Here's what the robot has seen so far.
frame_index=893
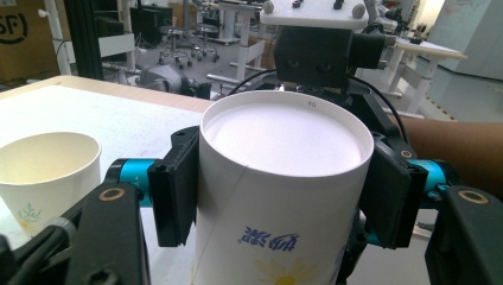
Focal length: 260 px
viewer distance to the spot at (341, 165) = 7.8 cm.
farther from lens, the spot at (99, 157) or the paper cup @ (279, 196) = The spot at (99, 157).
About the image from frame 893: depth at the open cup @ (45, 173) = 21.9 cm.
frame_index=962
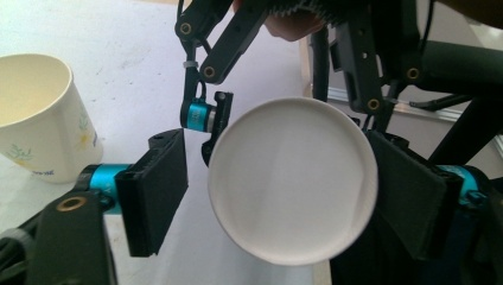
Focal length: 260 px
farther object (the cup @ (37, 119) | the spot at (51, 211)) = The cup @ (37, 119).
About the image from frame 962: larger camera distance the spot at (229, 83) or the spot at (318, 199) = The spot at (229, 83).
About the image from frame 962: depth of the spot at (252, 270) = 18.3 cm.
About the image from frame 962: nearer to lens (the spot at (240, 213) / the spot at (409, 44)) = The spot at (240, 213).
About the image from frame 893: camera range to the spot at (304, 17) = 12.8 cm.
